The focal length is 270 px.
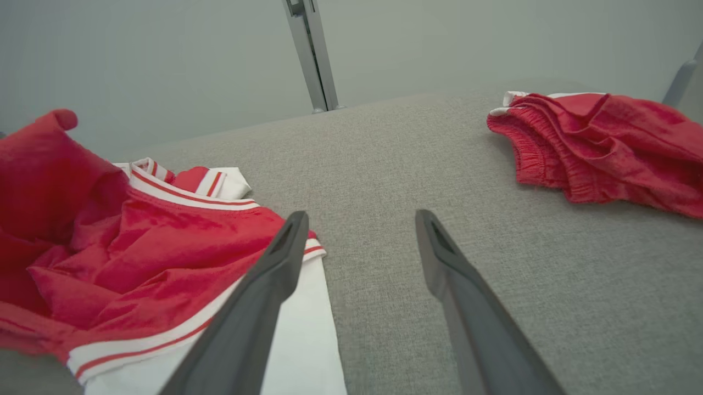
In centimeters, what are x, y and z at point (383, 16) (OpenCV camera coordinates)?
(8.1, -42.8, 63.3)

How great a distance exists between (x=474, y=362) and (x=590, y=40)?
3.072ft

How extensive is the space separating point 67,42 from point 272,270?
3.200ft

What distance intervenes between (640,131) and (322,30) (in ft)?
2.161

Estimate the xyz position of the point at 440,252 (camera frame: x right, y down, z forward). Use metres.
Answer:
(0.028, 0.017, 0.084)

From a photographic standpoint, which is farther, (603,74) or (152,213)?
(603,74)

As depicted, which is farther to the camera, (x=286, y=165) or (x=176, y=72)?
(x=176, y=72)

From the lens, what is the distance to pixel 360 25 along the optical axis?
25.42 inches

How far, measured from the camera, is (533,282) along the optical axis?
0.170 metres

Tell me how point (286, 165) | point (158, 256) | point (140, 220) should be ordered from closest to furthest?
1. point (158, 256)
2. point (140, 220)
3. point (286, 165)

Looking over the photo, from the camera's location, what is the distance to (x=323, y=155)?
1.027 ft

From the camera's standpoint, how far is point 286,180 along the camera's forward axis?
0.940ft

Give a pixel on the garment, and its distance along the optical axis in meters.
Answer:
(138, 242), 0.198 meters

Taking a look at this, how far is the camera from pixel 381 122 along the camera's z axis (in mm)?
358

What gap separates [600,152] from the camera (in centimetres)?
17.7

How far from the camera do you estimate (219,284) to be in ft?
0.629

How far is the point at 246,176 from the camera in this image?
1.000ft

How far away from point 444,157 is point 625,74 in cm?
83.8
